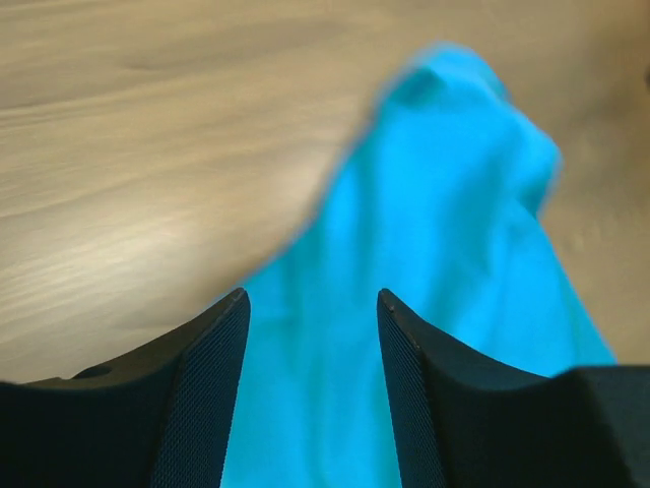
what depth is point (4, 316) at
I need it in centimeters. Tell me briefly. Maybe 22.0 cm.
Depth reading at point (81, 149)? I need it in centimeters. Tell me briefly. Depth: 23.2 cm.
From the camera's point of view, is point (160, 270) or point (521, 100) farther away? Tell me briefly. Point (521, 100), by depth.
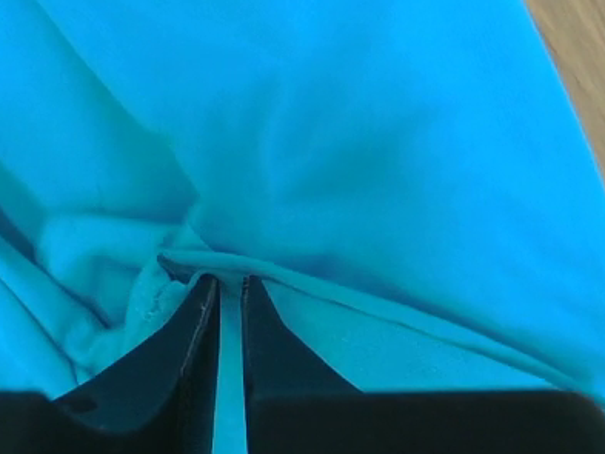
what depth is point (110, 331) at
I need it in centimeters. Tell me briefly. Maybe 16.3 cm.
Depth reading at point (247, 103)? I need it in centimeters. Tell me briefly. Depth: 15.0 cm.
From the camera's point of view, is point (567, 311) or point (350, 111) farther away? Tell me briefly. Point (567, 311), by depth.
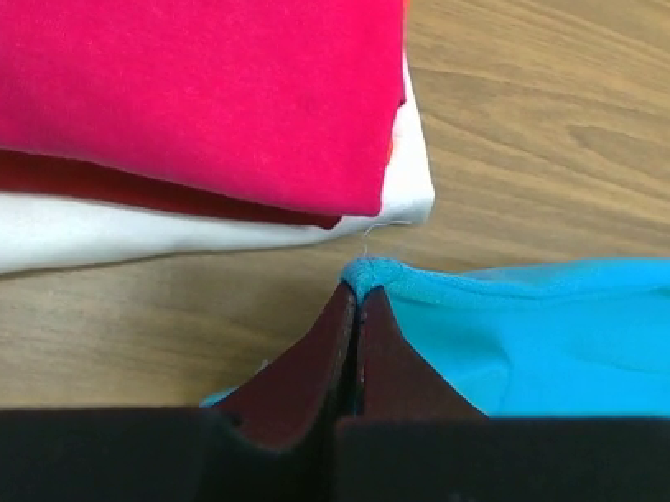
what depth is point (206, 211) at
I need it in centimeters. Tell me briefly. Maybe 20.4 cm.
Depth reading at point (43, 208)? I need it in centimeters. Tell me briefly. Depth: 19.8 cm.
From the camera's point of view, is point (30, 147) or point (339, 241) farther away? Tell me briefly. Point (339, 241), by depth.
